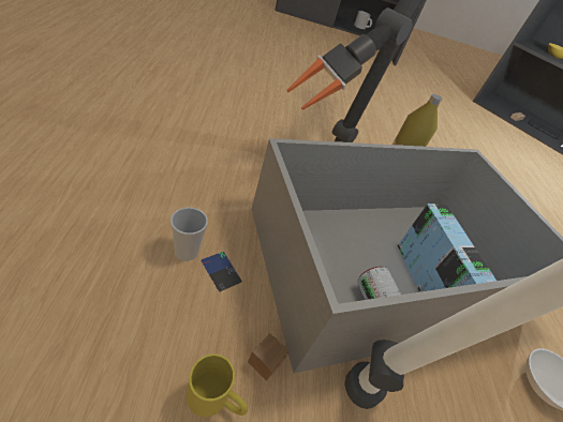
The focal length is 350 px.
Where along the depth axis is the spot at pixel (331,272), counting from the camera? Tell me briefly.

80.9 cm, roughly.

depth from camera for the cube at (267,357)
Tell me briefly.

Looks like 60.3 cm.

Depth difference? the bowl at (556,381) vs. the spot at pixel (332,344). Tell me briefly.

15.9 cm.

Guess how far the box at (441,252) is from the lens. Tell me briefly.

Roughly 75.8 cm from the viewpoint.

